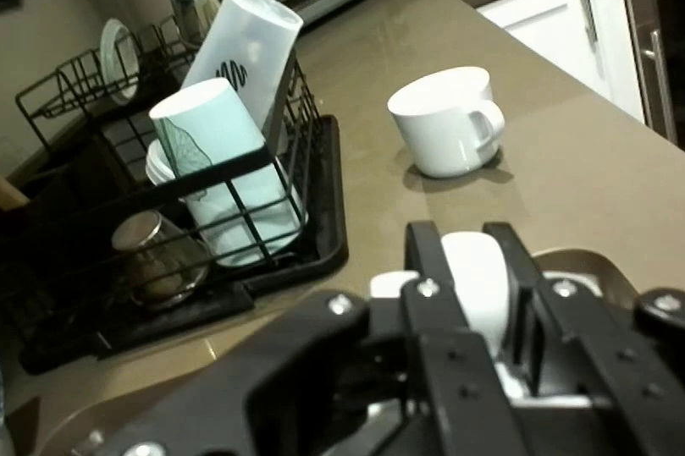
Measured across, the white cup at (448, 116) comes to 86 millimeters.
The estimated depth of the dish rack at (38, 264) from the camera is 485 millimeters.
